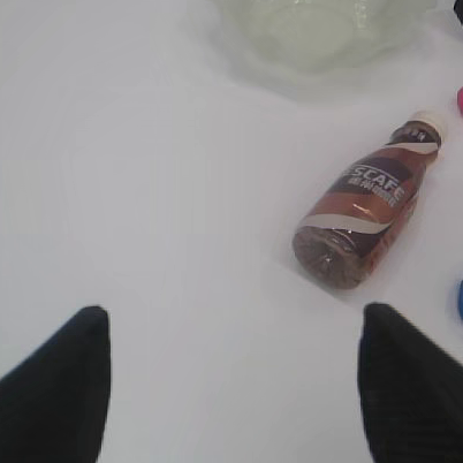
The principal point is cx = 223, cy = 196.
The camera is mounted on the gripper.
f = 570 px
Locate the coffee in 3D relative to the camera. Output x, y, z in cm, where the axes are x right, y down, z forward.
9.3, 1.2, 36.7
